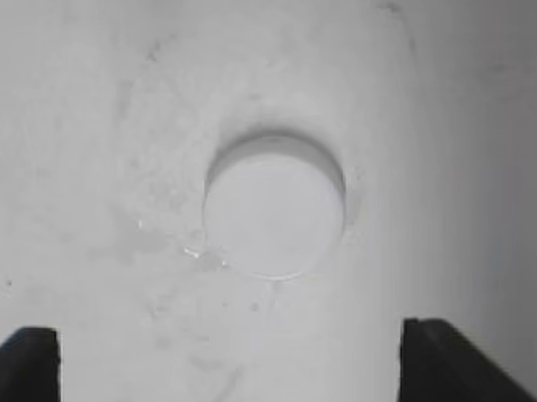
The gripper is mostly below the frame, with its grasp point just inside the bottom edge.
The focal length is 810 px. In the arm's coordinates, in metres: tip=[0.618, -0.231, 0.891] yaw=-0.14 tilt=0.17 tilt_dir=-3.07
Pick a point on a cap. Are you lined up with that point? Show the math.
Cap: at (274, 206)
Where the gripper would land: (288, 136)
Offset right in the picture ≈ -0.003 m
Offset up in the picture ≈ -0.020 m
Picture right, in the arm's axes = (cos(yaw), sin(yaw)) = (cos(-0.14), sin(-0.14)) = (0.990, -0.140)
Picture up, in the arm's axes = (-sin(yaw), cos(yaw)) = (0.140, 0.990)
Move = offset right × picture right + offset up × picture up = -0.003 × (0.990, -0.140) + (-0.020) × (0.140, 0.990) = (-0.006, -0.019) m
Target = tip + move = (0.618, -0.231) + (-0.006, -0.019) = (0.612, -0.250) m
Distance to move = √((-0.006)² + (-0.019)²) = 0.01992 m
Lined up (within 0.02 m)? 0.01992 < 0.02, so yes
